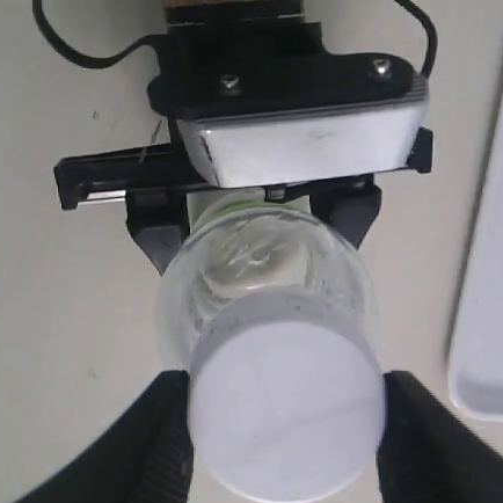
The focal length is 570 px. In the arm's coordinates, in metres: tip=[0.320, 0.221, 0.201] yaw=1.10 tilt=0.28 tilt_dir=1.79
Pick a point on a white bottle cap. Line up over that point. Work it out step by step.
White bottle cap: at (288, 410)
Where the gripper would land: (192, 243)
Gap right in the image ≈ -0.005 m, ignoring height (the point only appears right of the landing spot because of the viewpoint)
Gap up in the image ≈ 0.010 m, ignoring height (the point only appears below the landing spot because of the viewpoint)
Image right, in the arm's axes = (cos(yaw), sin(yaw)) = (cos(1.10), sin(1.10)) = (0.454, 0.891)
Image up, in the arm's axes = (-sin(yaw), cos(yaw)) = (-0.891, 0.454)
Move = gap right × image right + gap up × image up = -0.005 × (0.454, 0.891) + 0.010 × (-0.891, 0.454) = (-0.011, 0.000) m
Target = tip + move = (0.320, 0.221) + (-0.011, 0.000) = (0.309, 0.221) m
Length of the move = √((-0.011)² + 0.000²) = 0.011 m
Lined up already (within 0.02 m)? 0.011 < 0.02, so yes
